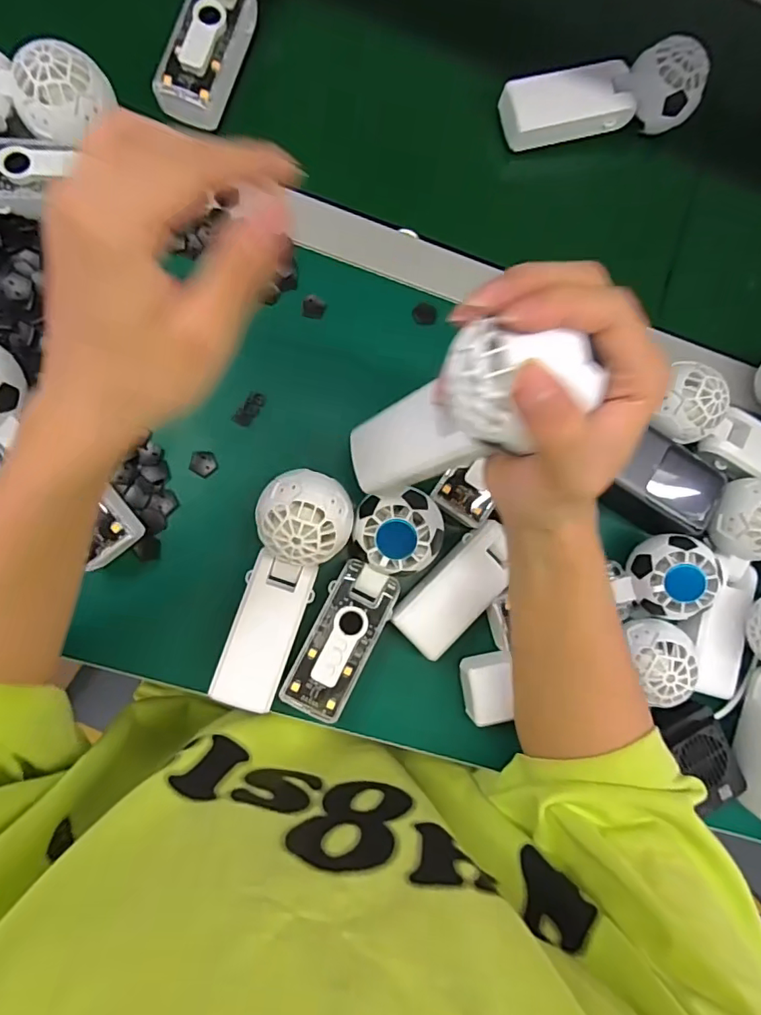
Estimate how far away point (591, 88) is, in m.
0.409
